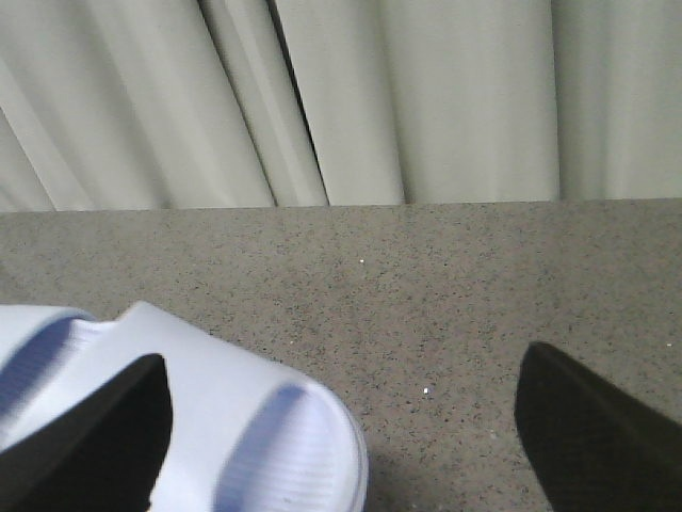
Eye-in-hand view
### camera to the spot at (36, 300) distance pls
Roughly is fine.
About 0.61 m

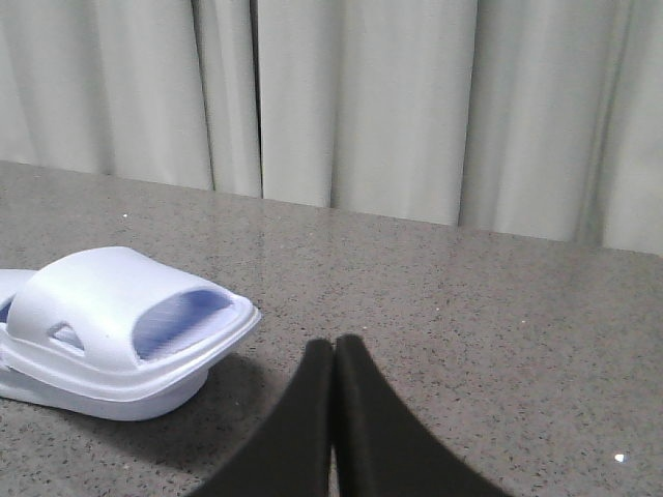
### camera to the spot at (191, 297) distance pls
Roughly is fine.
About 0.30 m

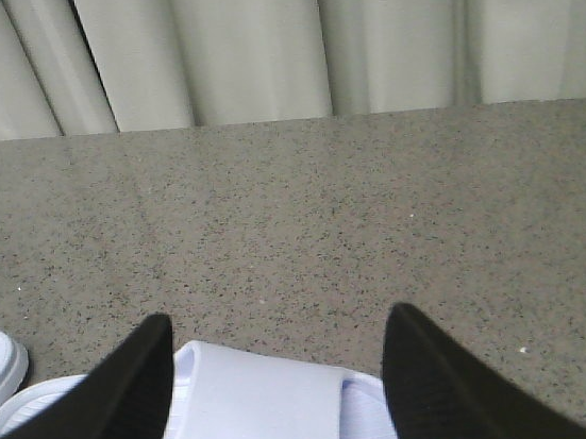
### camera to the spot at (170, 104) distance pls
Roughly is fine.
About 0.61 m

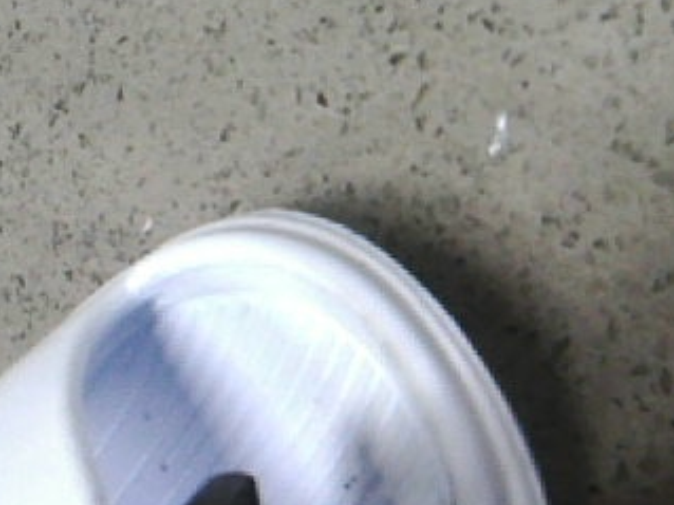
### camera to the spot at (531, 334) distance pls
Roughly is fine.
About 0.15 m

